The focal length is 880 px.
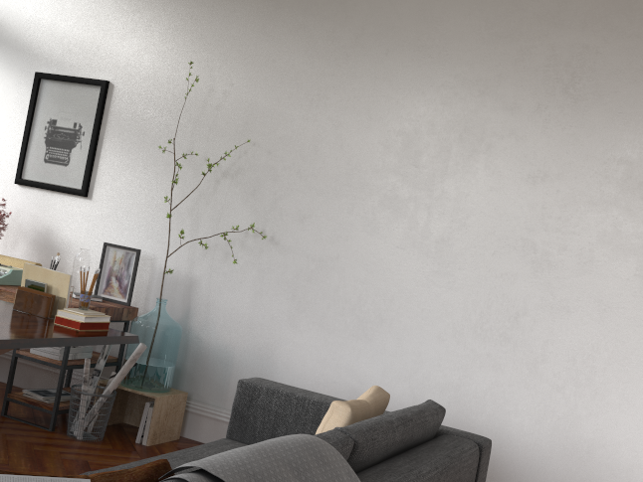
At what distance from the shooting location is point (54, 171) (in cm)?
621

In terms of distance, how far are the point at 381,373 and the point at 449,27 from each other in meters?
2.07

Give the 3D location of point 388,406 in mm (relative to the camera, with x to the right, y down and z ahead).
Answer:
(391, 967, 5122)

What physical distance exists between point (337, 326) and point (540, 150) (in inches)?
61.7

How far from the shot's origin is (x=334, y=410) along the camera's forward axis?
3296 millimetres

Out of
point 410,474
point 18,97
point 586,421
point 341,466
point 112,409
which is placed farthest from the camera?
point 18,97

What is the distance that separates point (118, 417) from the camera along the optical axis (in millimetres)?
5640

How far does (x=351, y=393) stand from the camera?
522cm

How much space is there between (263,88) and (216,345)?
166cm

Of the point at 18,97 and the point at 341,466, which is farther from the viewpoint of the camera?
the point at 18,97

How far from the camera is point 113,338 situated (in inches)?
165

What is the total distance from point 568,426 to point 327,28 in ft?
9.07

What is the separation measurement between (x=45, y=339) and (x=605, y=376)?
285 cm

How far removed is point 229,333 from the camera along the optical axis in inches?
220

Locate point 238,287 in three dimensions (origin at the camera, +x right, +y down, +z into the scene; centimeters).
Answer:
(-52, 30, 558)

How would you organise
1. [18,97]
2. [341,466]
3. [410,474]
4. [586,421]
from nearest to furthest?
[341,466], [410,474], [586,421], [18,97]

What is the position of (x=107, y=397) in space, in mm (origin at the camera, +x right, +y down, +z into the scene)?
(-1232, 898, 5093)

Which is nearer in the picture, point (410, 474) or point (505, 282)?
point (410, 474)

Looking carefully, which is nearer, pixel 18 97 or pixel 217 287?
pixel 217 287

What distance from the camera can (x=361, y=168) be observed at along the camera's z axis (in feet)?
17.4

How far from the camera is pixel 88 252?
5.76 meters

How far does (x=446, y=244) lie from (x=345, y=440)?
8.03 feet

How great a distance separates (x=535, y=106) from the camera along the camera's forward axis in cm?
492
